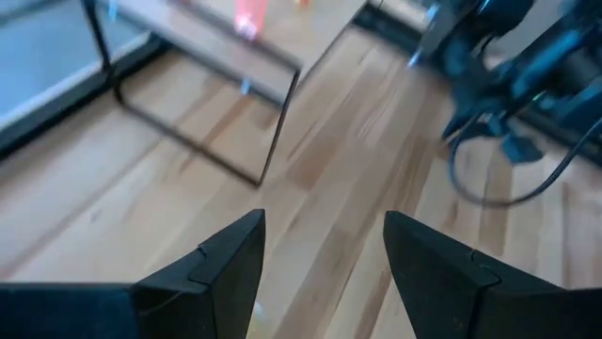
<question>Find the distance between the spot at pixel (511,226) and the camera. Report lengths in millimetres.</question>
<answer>435 mm.</answer>
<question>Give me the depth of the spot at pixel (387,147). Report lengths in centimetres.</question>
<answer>45 cm.</answer>
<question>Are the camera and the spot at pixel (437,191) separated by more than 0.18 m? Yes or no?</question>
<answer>Yes.</answer>
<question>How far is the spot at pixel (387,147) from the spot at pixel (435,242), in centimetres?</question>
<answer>38 cm.</answer>
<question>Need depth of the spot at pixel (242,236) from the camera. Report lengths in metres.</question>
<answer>0.08 m.</answer>
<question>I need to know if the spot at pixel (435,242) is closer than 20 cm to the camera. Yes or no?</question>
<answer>Yes.</answer>
